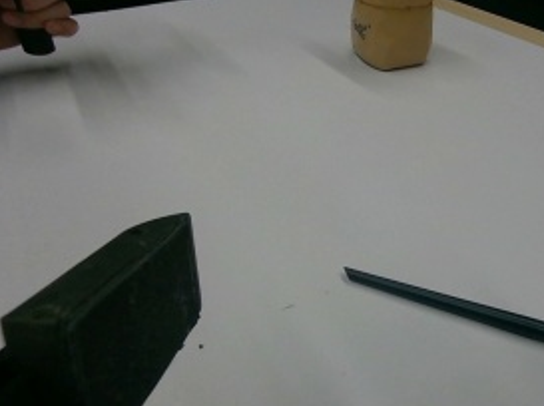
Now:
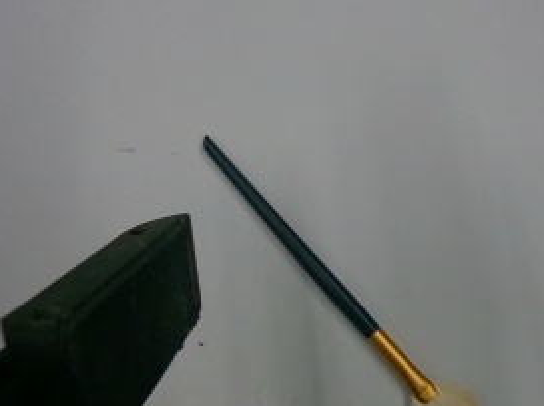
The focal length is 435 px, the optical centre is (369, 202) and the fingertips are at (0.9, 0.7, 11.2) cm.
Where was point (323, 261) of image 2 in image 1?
[496, 307]
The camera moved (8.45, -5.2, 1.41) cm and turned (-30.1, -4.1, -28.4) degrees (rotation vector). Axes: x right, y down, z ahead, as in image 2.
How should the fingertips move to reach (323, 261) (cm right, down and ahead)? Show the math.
Match in image 1: (496, 307)
Lens distortion: small
Corrected for the turn = (496, 307) rotated by (30.1, 4.1, 28.4) degrees = (517, 139)
Shift in x = 517 − 323 = 194 px
Pixels from centre = 517 − 369 = 148 px
Depth = (focal length × move right − pixels from centre × move ahead) / shift = (435 × 8.45 − 148 × 1.41) / 194 = (3675.75 − 208.68) / 194 = 3467.07 / 194 = 17.9 cm
Right of the camera = (x − centre x) × depth / focal length = (323 − 369) × 17.9 / 435 = -1.9 cm
Down from the camera = (y − centre y) × depth / focal length = (261 − 202) × 17.9 / 435 = 2.4 cm
Offset = (right, down, depth) − fingertips = (-1.9, 2.4, 17.9) − (0.9, 0.7, 11.2) = (-2.8, 1.7, 6.7) cm
Between the fingers? no
